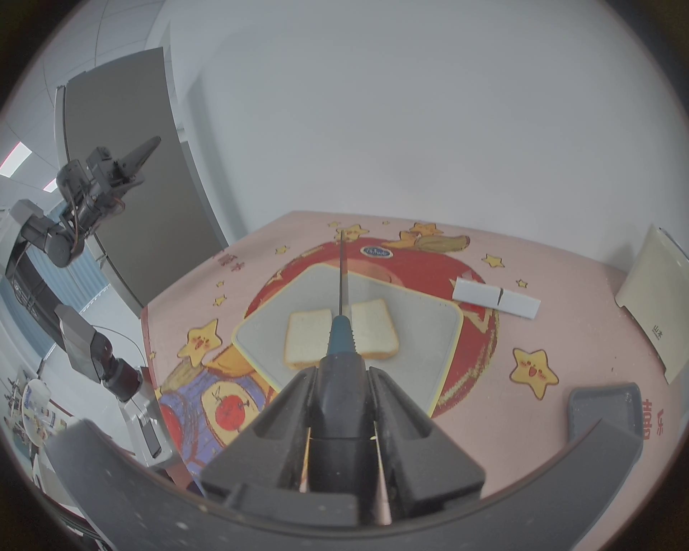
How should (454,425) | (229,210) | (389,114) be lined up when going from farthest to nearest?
(229,210) → (389,114) → (454,425)

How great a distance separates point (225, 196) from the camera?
0.891 m

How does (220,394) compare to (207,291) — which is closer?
(220,394)

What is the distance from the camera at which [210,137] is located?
673 mm

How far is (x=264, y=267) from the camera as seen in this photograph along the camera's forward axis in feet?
1.237

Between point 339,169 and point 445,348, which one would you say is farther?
point 339,169

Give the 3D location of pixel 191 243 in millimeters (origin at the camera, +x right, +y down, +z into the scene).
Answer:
(-691, -145, 692)

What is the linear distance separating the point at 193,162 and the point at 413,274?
4.636 ft

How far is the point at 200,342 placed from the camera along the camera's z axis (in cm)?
23.4

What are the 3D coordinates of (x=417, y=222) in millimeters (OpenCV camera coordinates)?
(183, -132, 435)

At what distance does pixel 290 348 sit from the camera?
0.195m

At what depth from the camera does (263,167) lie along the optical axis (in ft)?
2.044

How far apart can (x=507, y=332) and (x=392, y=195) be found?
39.2 cm

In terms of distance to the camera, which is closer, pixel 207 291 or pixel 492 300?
pixel 492 300

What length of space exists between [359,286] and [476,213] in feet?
1.070

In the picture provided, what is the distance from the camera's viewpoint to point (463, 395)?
0.136 meters

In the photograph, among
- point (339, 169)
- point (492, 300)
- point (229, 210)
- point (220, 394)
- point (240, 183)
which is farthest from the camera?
point (229, 210)

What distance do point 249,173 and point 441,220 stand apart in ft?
2.486

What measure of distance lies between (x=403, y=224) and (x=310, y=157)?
0.343 metres

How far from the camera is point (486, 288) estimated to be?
7.85 inches

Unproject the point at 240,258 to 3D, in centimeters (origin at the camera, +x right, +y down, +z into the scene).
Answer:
(-26.1, -4.4, 43.3)

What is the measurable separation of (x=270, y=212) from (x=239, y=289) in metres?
0.535

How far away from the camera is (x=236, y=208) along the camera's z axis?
0.897 meters
